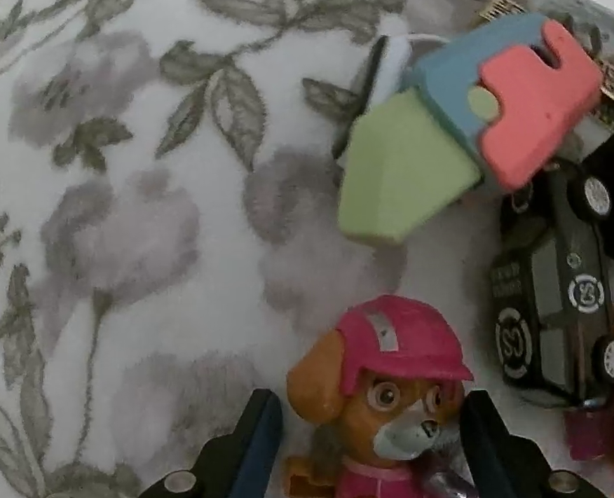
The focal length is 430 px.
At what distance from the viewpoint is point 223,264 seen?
10.9cm

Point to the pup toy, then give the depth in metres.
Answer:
(389, 440), 0.079 metres

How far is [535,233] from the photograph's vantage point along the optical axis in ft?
0.280

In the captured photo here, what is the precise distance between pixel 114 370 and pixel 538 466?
0.344 ft

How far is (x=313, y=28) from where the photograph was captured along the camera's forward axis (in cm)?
12.2

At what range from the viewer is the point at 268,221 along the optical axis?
0.363 ft

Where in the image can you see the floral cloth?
(53, 159)

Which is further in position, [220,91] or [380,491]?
[220,91]

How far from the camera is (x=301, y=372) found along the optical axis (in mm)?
86

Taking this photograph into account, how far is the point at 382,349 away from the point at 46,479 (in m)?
0.109

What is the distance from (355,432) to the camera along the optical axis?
8.1cm

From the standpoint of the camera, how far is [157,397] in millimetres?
103

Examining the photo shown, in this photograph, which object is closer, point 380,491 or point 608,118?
point 380,491

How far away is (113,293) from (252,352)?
42 millimetres

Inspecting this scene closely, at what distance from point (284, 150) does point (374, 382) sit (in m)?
0.065

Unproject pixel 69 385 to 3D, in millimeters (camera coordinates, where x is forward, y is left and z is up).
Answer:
(105, 69, -36)

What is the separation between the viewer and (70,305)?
0.110 m

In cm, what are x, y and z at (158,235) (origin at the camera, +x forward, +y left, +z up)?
(11.2, 4.0, 0.4)
